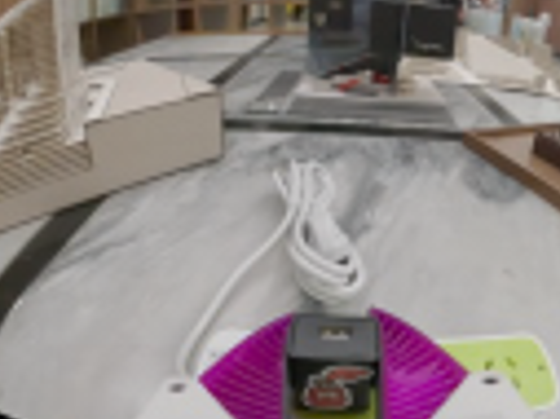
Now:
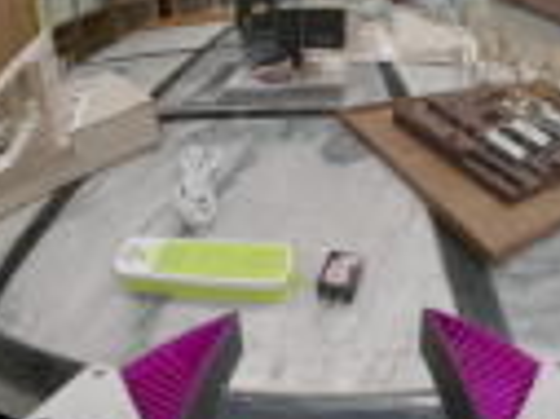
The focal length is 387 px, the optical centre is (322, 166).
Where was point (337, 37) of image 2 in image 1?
[445, 44]
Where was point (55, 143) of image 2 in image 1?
[61, 136]
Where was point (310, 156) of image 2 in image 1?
[457, 190]
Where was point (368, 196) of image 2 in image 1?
[559, 248]
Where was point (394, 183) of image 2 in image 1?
out of view
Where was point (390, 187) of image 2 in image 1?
out of view
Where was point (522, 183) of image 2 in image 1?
out of view
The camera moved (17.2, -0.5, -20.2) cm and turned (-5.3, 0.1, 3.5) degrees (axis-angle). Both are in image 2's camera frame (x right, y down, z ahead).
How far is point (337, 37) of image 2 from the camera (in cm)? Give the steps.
In image 1: (445, 44)
Lens distortion: too large to triangulate
Estimated depth ≈ 83.2 cm
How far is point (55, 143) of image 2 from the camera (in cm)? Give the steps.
In image 1: (61, 136)
Lens distortion: too large to triangulate
Estimated depth ≈ 52.8 cm
